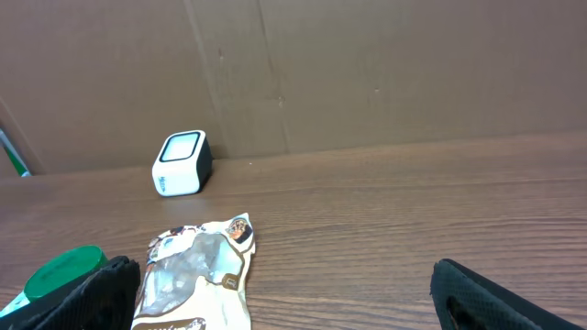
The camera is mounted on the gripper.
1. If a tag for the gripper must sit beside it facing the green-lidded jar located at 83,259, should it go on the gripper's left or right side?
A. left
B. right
A
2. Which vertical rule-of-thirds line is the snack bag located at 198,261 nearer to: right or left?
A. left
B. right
A
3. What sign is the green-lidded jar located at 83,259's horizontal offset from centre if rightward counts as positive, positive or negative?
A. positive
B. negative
B
